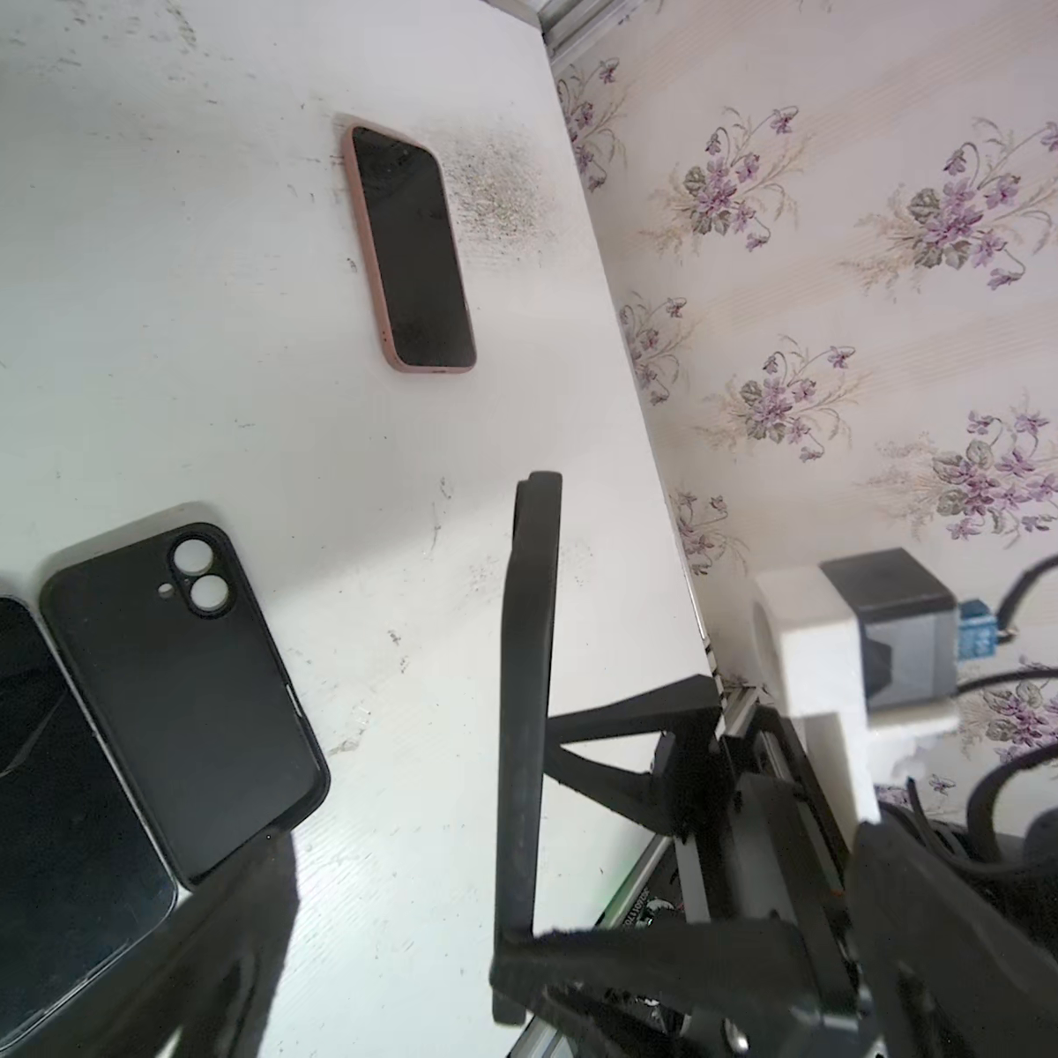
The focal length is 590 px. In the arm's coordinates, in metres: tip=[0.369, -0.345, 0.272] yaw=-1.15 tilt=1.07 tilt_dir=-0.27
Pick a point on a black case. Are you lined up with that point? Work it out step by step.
Black case: at (182, 681)
Spot straight below the gripper: (129, 761)
Error right in the image ≈ 0.015 m
Error up in the image ≈ 0.032 m
Image right, in the arm's axes = (cos(yaw), sin(yaw)) = (cos(-1.15), sin(-1.15)) = (0.408, -0.913)
Image up, in the arm's axes = (-sin(yaw), cos(yaw)) = (0.913, 0.408)
Move = error right × image right + error up × image up = 0.015 × (0.408, -0.913) + 0.032 × (0.913, 0.408) = (0.035, -0.001) m
New position = tip + move = (0.369, -0.345) + (0.035, -0.001) = (0.404, -0.346) m
Length of the move = √(0.035² + (-0.001)²) = 0.035 m
Lined up (within 0.02 m)? 0.035 ≥ 0.02, so no
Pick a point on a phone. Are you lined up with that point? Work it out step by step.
Phone: at (406, 229)
Spot straight below the gripper: (129, 761)
Error right in the image ≈ 0.100 m
Error up in the image ≈ 0.310 m
Image right, in the arm's axes = (cos(yaw), sin(yaw)) = (cos(-1.15), sin(-1.15)) = (0.408, -0.913)
Image up, in the arm's axes = (-sin(yaw), cos(yaw)) = (0.913, 0.408)
Move = error right × image right + error up × image up = 0.100 × (0.408, -0.913) + 0.310 × (0.913, 0.408) = (0.324, 0.035) m
New position = tip + move = (0.369, -0.345) + (0.324, 0.035) = (0.693, -0.310) m
Length of the move = √(0.324² + 0.035²) = 0.326 m
Lined up (within 0.02 m)? 0.326 ≥ 0.02, so no
